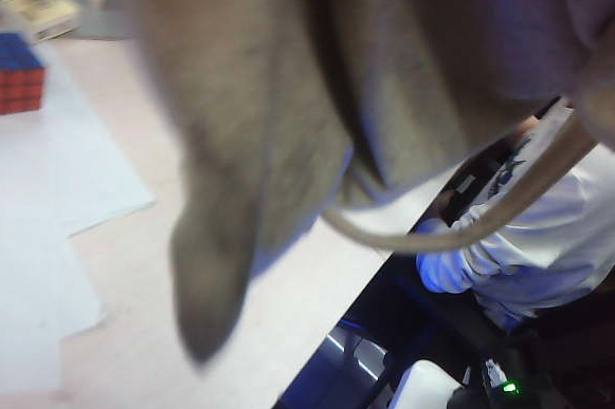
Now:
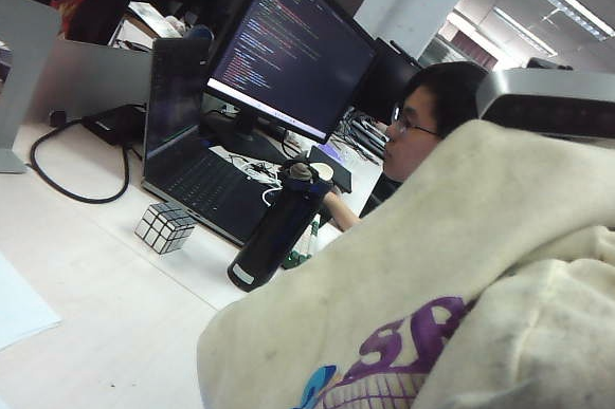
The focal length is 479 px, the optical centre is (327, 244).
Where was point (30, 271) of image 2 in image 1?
[129, 147]
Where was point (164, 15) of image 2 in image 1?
out of view
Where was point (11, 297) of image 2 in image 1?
[107, 174]
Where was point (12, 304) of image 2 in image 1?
[107, 182]
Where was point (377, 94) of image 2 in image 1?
out of view
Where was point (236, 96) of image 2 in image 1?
out of view
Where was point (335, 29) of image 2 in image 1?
out of view
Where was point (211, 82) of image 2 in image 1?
out of view
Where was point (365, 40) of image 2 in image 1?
out of view
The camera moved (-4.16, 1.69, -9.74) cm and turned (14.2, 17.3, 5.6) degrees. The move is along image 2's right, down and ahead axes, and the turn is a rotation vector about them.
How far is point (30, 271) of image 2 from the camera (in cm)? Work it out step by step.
Same point in image 1: (129, 147)
Lens distortion: small
Without the rotation = (129, 147) rotated by (-14.2, -17.3, -5.6) degrees = (-71, 292)
Disparity in x = -71 − 30 = -101 px
Pixels from centre = -71 − 327 = -398 px
Depth = (focal length × move right − pixels from centre × move ahead) / disparity = (479 × (-4.16) − (-398) × (-9.74)) / (-101) = (-1992.64 − 3876.52) / (-101) = -5869.16 / (-101) = 58.1 cm
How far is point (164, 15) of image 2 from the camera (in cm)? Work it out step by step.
Same point in image 1: out of view, so can't triangulate
Depth ≈ 139.4 cm
